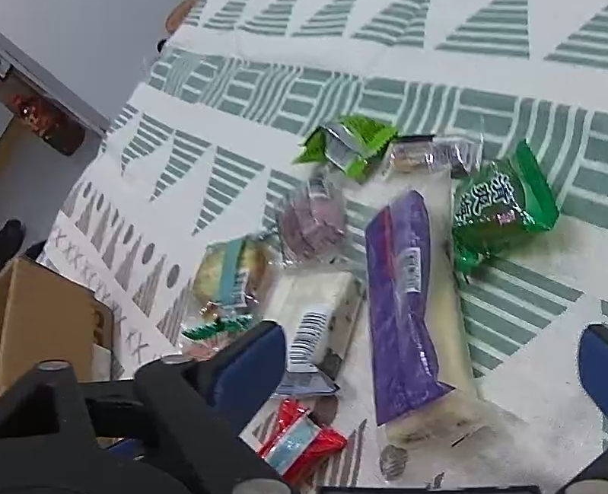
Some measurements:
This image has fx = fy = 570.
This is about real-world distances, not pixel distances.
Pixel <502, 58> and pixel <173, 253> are 278 millimeters apart.
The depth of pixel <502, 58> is 305 millimeters.
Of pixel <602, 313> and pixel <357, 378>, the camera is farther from pixel <357, 378>.
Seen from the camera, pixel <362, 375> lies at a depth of 274 millimeters.
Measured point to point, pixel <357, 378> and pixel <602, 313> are 121 millimeters apart.
